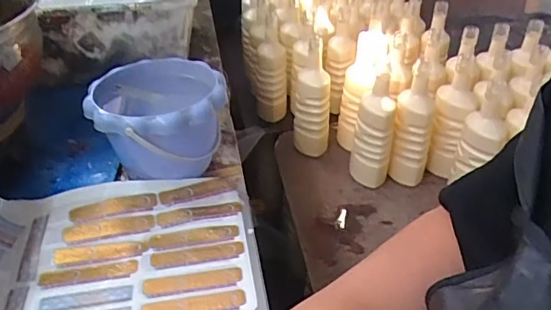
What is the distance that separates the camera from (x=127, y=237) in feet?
1.721

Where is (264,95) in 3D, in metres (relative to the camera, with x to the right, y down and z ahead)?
(-0.027, -0.149, 1.250)

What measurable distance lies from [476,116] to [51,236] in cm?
72.8

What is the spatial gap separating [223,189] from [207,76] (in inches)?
5.29

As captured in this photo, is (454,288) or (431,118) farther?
(431,118)

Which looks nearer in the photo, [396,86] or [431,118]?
[431,118]

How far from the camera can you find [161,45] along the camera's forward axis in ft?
2.564

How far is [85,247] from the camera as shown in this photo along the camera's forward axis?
0.514 m

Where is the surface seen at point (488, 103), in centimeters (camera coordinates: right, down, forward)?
(35.7, -8.6, 84.1)

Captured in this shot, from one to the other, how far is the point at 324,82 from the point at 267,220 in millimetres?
366

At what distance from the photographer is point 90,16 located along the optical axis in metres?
0.714

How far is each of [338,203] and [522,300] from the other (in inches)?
31.12

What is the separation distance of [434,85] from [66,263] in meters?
0.817

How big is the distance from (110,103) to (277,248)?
1.916 feet

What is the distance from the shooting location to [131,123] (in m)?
0.508

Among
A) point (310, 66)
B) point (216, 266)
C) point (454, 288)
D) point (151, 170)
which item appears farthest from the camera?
point (310, 66)

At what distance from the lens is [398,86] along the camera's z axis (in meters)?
1.080

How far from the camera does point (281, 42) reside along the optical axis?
1.255 metres

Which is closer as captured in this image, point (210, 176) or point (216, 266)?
point (216, 266)

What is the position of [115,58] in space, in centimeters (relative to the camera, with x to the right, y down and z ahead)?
(-25.0, -15.1, 78.4)

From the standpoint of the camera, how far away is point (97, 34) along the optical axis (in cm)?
74.2

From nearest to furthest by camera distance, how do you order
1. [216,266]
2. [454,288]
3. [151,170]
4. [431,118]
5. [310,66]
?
1. [454,288]
2. [216,266]
3. [151,170]
4. [431,118]
5. [310,66]

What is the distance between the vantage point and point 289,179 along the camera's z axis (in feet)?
3.393
